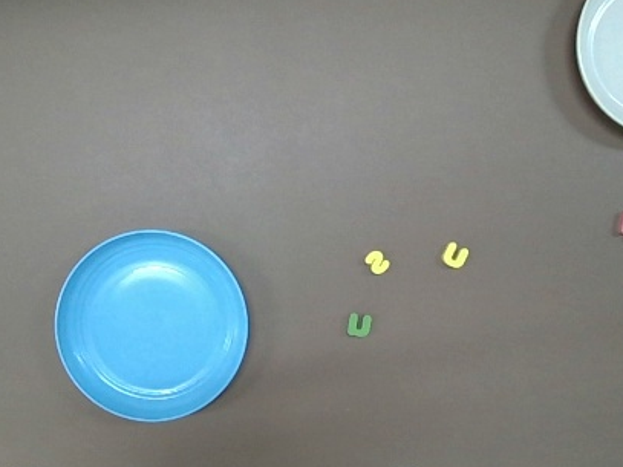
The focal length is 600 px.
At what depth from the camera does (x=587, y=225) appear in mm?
666

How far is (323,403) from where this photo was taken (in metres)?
0.64

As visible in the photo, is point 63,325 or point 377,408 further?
point 377,408

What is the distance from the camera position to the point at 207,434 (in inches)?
24.50

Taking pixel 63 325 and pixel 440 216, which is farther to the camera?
pixel 440 216

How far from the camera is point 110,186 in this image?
2.002 feet

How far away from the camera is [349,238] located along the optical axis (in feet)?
2.09

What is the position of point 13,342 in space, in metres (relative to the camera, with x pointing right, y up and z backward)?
(-0.317, -0.115, -0.599)

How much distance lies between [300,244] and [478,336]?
8.51 inches

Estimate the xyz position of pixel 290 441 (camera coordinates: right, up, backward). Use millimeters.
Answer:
(-23, -225, -632)

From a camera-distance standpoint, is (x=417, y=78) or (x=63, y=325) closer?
(x=63, y=325)

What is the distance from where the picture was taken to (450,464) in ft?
2.14

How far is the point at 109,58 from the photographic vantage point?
60.9cm

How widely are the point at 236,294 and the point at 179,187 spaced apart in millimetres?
128

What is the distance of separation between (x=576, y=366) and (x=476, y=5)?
0.40 meters

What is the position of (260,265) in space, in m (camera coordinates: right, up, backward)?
(-0.054, -0.034, -0.628)

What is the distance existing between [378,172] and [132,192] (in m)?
0.26

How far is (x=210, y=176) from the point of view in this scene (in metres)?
0.62

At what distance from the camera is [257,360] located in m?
0.63

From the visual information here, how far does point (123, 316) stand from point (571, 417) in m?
0.50

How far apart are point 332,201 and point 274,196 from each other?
0.06 metres
